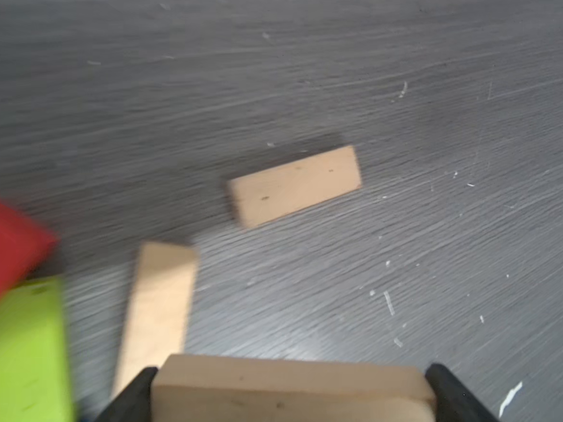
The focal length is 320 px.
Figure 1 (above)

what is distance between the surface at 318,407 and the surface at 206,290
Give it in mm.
Close to 104 millimeters.

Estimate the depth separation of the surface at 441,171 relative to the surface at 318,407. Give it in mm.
My estimate is 155 millimeters.

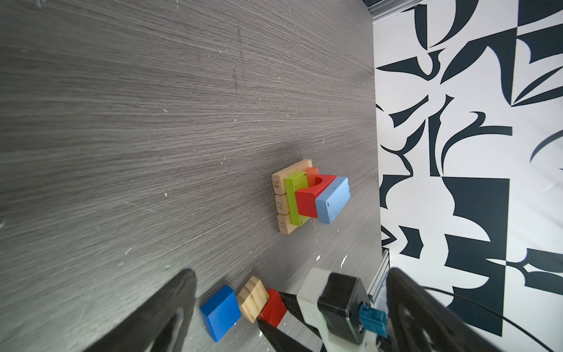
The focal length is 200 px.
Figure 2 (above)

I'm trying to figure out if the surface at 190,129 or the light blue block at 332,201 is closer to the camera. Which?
The surface at 190,129, by the look of it.

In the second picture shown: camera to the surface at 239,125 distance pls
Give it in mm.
Looks like 212 millimeters.

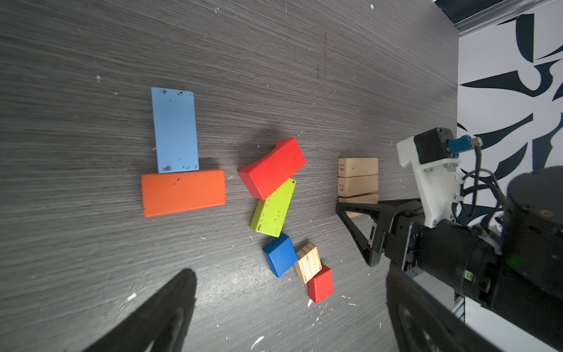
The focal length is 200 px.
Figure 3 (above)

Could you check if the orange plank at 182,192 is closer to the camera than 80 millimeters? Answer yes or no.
no

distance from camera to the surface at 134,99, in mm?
Depth: 152 millimeters.

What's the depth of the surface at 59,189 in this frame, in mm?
Approximately 130 millimeters.

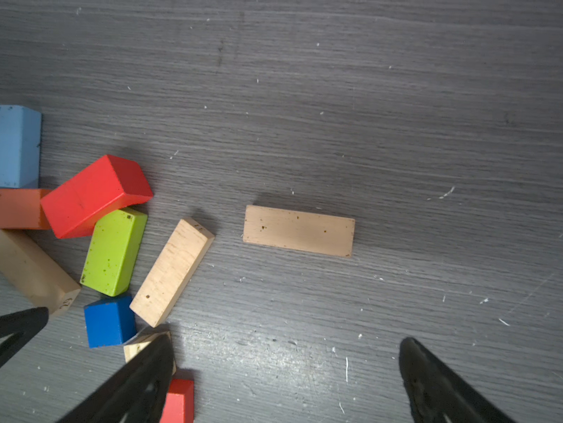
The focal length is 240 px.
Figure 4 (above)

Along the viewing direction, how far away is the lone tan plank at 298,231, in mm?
Roughly 157 millimeters from the viewpoint.

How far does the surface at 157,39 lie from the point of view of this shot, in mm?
I'd estimate 186 millimeters.

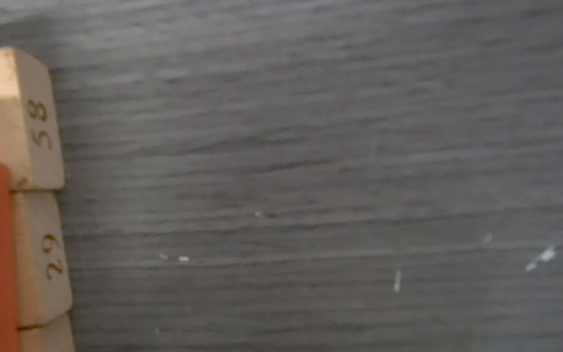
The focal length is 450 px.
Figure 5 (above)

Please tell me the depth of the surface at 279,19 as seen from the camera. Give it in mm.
The camera is 94 millimeters from the surface at 279,19.

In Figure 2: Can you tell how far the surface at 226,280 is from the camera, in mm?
I'd say 200 millimeters.

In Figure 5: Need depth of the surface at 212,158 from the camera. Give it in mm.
I'd estimate 93 millimeters.

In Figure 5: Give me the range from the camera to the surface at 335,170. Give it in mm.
Looks like 94 millimeters.

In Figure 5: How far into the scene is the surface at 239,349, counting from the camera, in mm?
I'd estimate 93 millimeters.

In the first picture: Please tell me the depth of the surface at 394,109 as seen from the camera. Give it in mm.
That's 218 millimeters.

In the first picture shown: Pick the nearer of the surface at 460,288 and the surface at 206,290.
The surface at 206,290, by the look of it.

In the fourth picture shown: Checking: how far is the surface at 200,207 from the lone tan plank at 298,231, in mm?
About 79 millimeters, straight-line.

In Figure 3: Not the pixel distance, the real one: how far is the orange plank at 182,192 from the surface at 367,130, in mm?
Just about 273 millimeters.

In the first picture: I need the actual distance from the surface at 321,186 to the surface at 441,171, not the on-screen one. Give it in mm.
Looks like 112 millimeters.

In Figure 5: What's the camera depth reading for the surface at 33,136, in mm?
The surface at 33,136 sits about 82 millimeters away.

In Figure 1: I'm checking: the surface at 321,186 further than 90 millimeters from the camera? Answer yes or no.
yes

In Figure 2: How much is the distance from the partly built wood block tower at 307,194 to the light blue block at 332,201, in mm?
About 28 millimeters.

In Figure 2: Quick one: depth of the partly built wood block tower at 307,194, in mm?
Approximately 226 millimeters.

